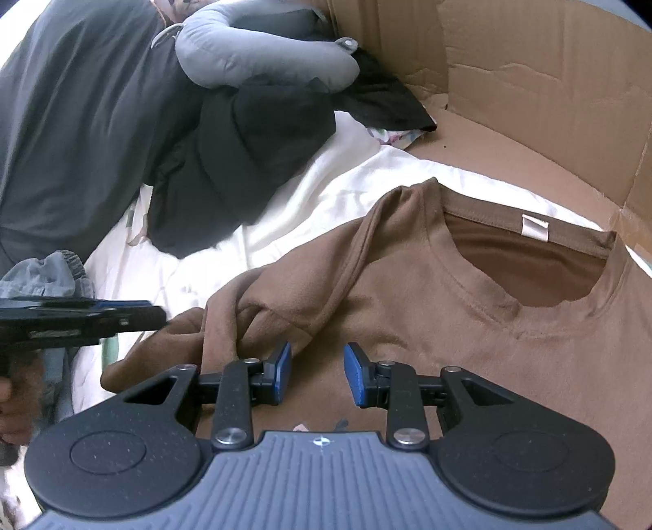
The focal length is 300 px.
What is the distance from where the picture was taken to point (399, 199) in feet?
0.814

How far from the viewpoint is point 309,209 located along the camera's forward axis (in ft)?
0.944

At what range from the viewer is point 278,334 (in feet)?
0.586

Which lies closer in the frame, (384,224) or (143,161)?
(384,224)

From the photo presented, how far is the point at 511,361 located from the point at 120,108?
54.6 cm

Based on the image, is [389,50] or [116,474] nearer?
[116,474]

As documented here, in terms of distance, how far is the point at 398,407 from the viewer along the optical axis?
0.217 ft

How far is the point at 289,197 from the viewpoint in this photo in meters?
0.289

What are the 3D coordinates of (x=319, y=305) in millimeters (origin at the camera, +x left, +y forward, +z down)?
(3, 204, 23)

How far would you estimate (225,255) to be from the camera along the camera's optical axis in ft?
0.977

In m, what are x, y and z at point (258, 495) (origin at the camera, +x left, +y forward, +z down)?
(0.011, 0.039, 0.037)

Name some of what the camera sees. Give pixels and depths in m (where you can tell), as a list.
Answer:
- dark grey cloth (73, 122)
- puffy grey neck pillow (261, 57): 0.278 m
- brown t-shirt (428, 310): 0.206 m
- small white neck label (535, 225): 0.209 m
- white bed sheet (326, 192): 0.290 m

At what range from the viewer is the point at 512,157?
1.009 feet

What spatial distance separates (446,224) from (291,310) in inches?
5.50

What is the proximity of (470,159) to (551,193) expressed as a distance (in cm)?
11.2

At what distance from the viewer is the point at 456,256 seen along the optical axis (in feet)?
0.721

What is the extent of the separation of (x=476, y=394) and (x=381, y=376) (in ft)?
0.104
